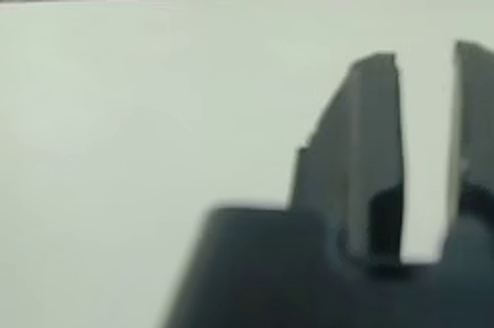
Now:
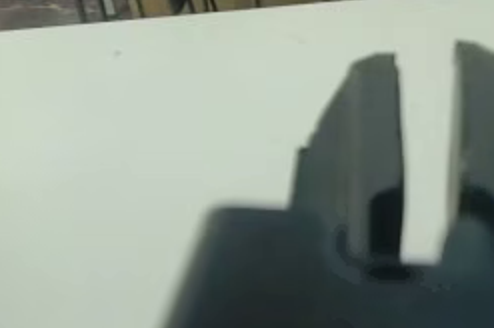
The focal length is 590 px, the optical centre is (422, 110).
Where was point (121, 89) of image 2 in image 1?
[155, 58]
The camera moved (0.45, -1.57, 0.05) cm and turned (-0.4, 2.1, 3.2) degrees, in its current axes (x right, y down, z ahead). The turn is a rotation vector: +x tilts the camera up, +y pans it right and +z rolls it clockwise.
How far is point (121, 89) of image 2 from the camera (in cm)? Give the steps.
In image 1: (155, 58)
Lens distortion: small
Corrected for the turn = (155, 58) rotated by (0.4, -2.1, -3.2) degrees = (126, 69)
Shift in y = 69 - 89 = -20 px
Pixels from centre = 69 - 110 = -41 px
Depth = (focal length * move down - pixels from centre * move ahead) / shift = (590 * (-1.57) - (-41) * 0.05) / (-20) = (-926.3 - (-2.05)) / (-20) = -924.25 / (-20) = 46.2 cm
